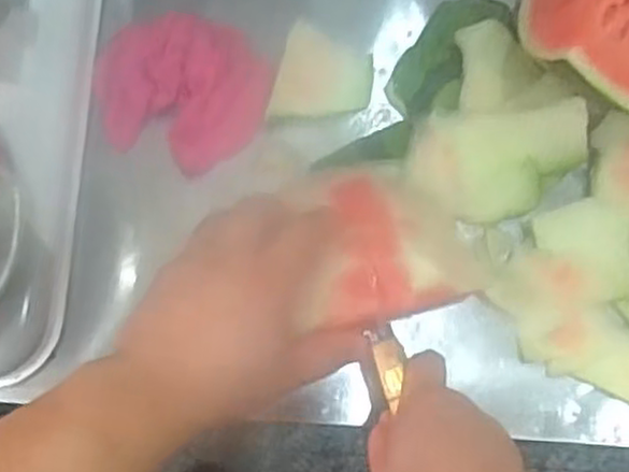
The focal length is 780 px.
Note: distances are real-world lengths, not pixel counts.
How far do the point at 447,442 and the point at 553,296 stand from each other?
188 mm

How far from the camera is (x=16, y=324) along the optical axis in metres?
0.565

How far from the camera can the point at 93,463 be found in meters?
0.347

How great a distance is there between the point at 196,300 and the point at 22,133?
0.856 ft

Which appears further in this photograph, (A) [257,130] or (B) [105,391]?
(A) [257,130]

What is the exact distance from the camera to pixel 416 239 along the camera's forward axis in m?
0.497

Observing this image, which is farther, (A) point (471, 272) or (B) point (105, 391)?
(A) point (471, 272)

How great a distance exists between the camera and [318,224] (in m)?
0.489

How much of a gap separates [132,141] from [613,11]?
363 millimetres

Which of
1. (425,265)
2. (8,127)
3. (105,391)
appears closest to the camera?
(105,391)

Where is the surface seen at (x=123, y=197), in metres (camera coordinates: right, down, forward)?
(-0.152, -0.031, 0.616)

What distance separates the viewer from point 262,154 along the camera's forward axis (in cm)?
62.7

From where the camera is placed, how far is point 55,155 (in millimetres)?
596

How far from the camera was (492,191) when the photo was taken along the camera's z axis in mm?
613

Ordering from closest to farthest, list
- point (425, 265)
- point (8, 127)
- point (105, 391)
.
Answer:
point (105, 391) < point (425, 265) < point (8, 127)

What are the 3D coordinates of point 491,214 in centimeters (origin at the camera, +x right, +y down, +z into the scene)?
(13.9, -1.7, 61.4)

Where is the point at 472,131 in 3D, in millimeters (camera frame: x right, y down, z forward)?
(123, -81, 613)

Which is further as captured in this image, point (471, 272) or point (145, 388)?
point (471, 272)

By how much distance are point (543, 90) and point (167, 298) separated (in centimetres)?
34.9

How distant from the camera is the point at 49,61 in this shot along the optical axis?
0.599m

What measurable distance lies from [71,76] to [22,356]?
0.218 metres

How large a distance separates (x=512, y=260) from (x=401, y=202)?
138 mm

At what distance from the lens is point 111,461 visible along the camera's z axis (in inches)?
13.92
